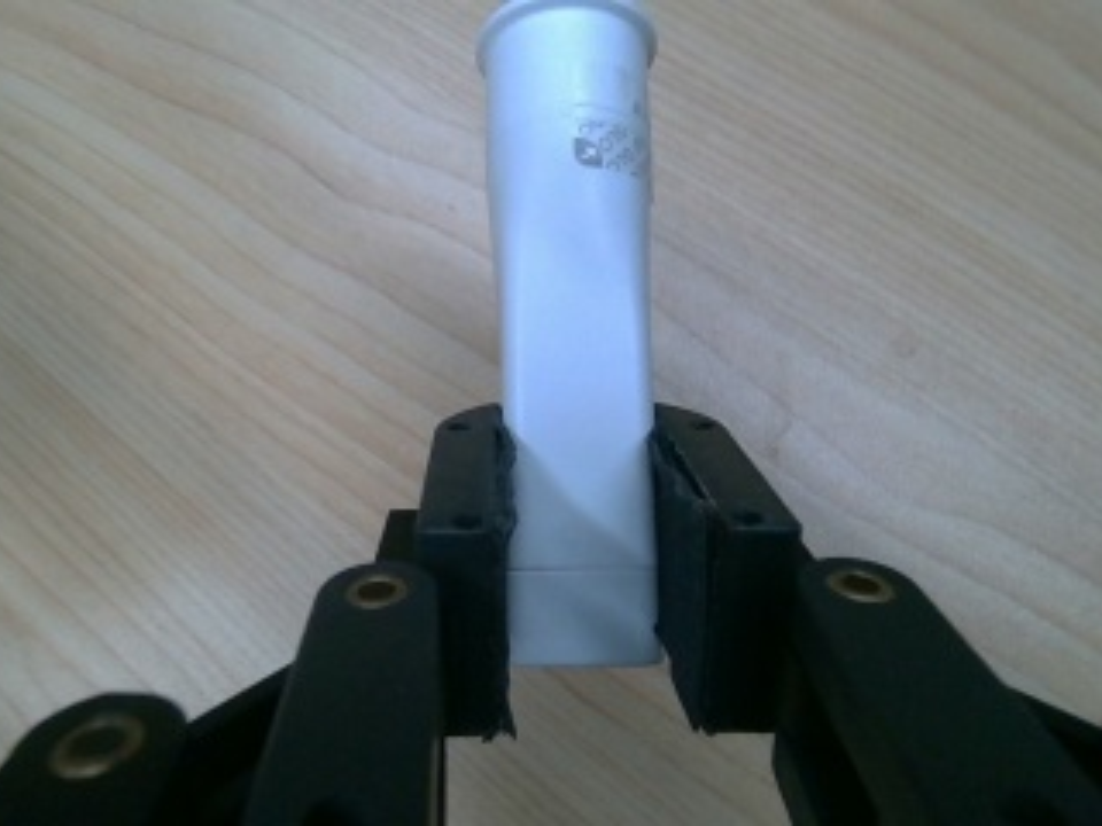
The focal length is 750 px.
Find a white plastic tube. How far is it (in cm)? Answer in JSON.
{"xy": [566, 49], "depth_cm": 9.9}
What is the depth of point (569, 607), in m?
0.09
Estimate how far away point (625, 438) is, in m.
0.10
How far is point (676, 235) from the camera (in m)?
0.16
